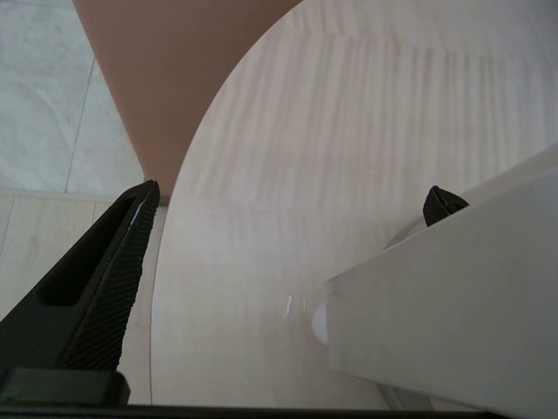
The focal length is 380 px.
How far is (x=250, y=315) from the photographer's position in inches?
7.74

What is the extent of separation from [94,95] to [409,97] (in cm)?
104.3

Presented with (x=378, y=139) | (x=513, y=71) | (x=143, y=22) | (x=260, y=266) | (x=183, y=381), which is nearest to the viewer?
(x=183, y=381)

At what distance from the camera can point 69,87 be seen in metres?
1.058

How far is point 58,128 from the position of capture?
101.1cm

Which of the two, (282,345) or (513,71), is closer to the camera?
(282,345)

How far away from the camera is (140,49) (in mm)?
471

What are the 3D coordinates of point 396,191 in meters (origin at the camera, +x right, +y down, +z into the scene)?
(0.073, -0.011, 0.241)

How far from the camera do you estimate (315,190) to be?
228mm

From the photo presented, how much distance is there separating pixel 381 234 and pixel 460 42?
0.167 meters

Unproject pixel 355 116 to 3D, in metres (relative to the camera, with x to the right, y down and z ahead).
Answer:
(0.050, -0.061, 0.250)

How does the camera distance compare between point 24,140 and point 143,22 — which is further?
point 24,140

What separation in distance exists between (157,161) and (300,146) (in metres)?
0.609

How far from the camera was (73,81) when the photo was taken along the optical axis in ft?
3.498

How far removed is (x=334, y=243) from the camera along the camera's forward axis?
0.221 m

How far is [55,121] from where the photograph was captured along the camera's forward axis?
1.016 m

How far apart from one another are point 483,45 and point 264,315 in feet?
0.852

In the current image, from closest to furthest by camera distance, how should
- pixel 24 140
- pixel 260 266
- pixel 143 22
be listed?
pixel 260 266, pixel 143 22, pixel 24 140

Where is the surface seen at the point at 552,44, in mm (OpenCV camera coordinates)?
(217, -131, 311)

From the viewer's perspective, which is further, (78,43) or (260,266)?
(78,43)

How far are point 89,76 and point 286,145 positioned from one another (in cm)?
107.4

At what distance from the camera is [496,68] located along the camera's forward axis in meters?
0.289

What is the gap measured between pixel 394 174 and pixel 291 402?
0.147 meters
